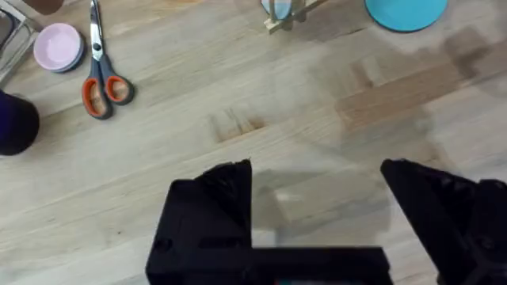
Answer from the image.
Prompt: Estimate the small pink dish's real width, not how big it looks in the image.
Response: 8.5 cm

